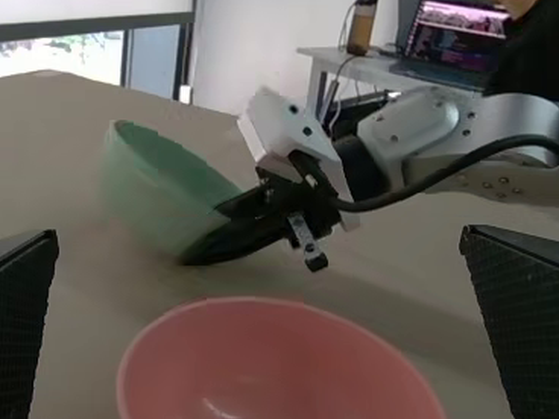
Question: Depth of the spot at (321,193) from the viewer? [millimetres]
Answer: 359 millimetres.

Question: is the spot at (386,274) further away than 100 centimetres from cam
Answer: No.

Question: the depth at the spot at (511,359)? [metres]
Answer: 0.094 metres.

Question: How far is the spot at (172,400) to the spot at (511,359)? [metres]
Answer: 0.221 metres.

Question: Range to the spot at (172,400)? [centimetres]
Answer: 28.6 centimetres.

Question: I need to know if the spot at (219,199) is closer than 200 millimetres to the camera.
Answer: No.

